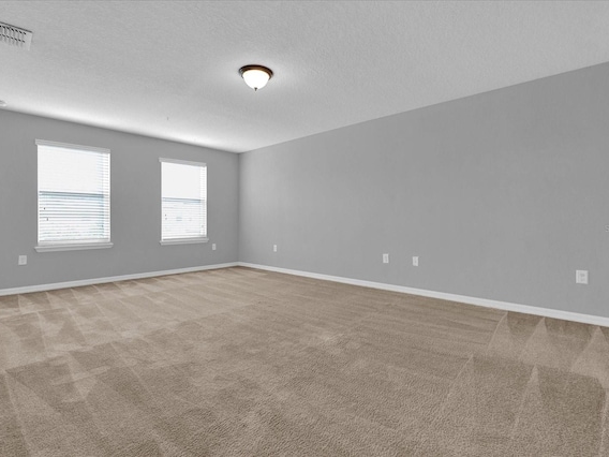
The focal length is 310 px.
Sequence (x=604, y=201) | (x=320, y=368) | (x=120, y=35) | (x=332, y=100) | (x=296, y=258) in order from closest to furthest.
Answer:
1. (x=320, y=368)
2. (x=120, y=35)
3. (x=604, y=201)
4. (x=332, y=100)
5. (x=296, y=258)

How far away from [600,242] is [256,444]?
11.7 feet

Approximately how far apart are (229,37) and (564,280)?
155 inches

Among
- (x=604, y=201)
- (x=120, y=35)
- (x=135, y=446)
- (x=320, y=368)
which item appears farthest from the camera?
(x=604, y=201)

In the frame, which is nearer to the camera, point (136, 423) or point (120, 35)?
point (136, 423)

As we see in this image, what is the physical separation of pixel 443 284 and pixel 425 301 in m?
0.39

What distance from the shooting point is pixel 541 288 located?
3.34 metres

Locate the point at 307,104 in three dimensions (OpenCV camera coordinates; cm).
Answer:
(3, -163, 411)

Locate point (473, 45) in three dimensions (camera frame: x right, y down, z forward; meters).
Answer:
(1.45, -1.57, 2.71)

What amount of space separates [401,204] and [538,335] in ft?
7.37

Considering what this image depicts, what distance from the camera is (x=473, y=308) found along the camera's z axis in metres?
3.61

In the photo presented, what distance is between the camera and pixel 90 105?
4.07 metres

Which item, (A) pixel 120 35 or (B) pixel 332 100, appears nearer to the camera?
(A) pixel 120 35

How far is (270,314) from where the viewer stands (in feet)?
11.1

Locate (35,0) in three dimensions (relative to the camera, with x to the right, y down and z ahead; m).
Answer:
(-1.83, -1.55, 2.12)

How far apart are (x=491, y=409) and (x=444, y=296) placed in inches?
98.0

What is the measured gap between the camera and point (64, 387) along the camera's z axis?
188 centimetres

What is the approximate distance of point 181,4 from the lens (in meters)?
2.18

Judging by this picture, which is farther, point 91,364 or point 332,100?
point 332,100

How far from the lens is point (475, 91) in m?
3.69

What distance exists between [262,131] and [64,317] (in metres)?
3.75

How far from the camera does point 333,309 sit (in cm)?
359

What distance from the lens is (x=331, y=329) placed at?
2.91m
